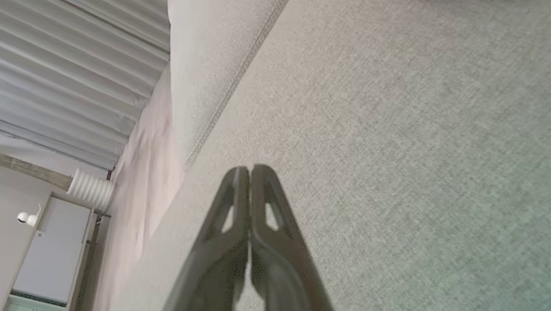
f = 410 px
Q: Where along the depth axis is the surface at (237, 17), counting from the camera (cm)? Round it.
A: 63 cm
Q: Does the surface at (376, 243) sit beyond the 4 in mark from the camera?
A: yes
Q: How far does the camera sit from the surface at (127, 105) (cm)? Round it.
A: 395 cm
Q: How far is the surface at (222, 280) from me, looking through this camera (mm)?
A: 71 mm
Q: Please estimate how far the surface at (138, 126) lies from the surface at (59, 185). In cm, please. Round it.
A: 87 cm
